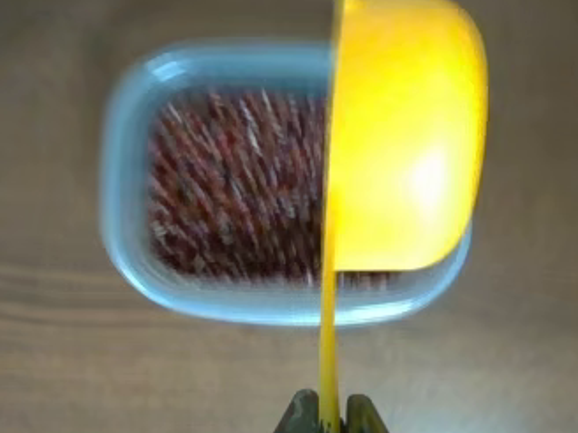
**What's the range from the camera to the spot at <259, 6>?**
Roughly 33.2cm.

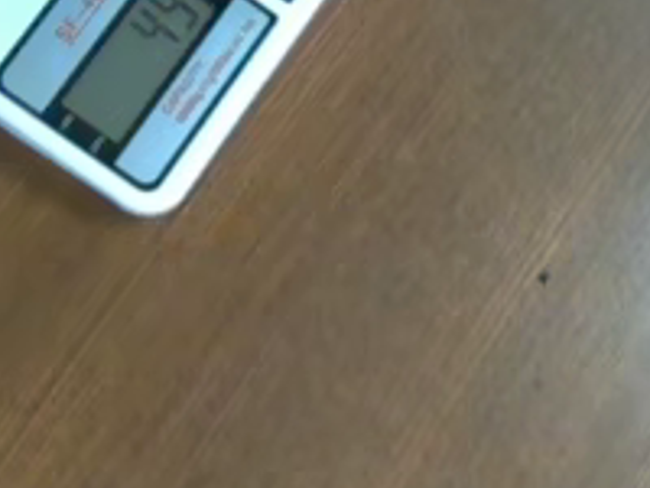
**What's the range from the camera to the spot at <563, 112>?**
Roughly 35.1cm.

